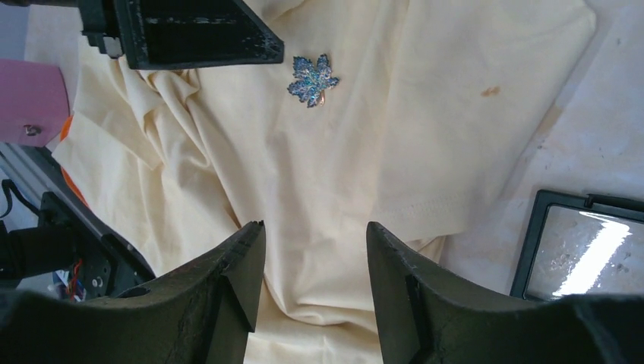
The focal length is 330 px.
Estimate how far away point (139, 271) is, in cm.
39.1
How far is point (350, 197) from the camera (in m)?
0.24
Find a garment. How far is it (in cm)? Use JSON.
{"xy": [342, 174], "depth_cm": 24.6}
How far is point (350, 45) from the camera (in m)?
0.23
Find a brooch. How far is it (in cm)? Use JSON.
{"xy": [312, 79], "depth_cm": 24.6}
